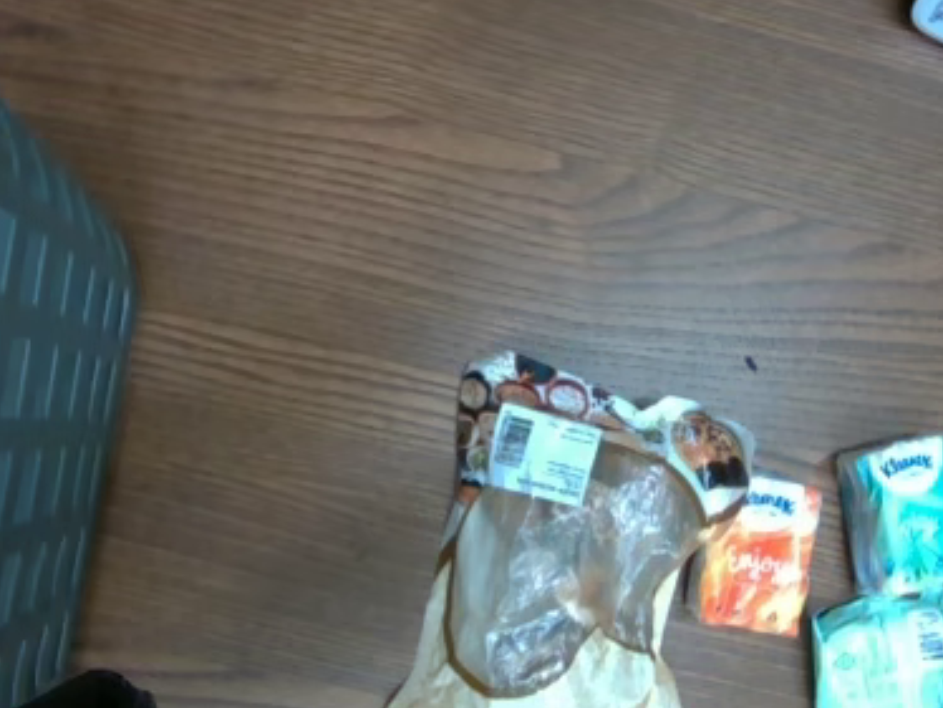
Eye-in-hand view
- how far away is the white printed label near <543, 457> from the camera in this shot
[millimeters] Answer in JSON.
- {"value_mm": 376}
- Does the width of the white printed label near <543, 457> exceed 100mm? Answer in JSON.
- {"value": false}
